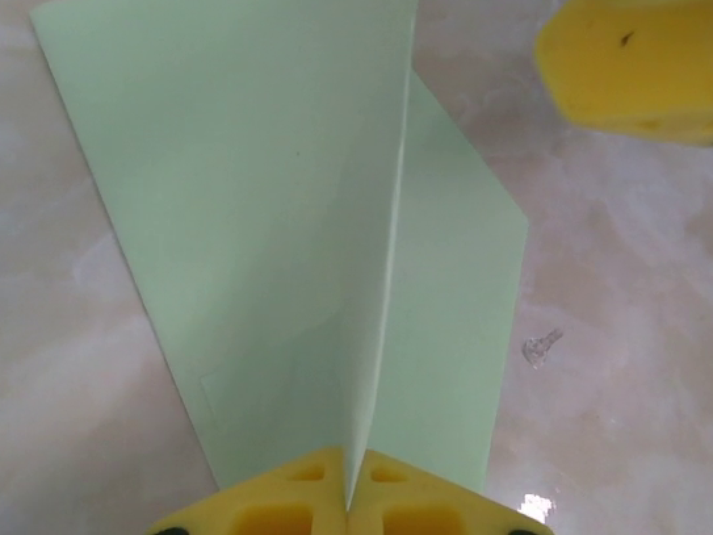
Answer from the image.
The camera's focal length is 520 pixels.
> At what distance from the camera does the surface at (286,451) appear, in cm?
About 10.4 cm from the camera.
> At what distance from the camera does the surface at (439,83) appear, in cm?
About 15.9 cm from the camera.
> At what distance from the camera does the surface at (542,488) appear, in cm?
About 11.7 cm from the camera.
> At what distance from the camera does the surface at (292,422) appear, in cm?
About 10.7 cm from the camera.
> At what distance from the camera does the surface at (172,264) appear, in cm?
About 11.3 cm from the camera.
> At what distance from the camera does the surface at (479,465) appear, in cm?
About 11.5 cm from the camera.
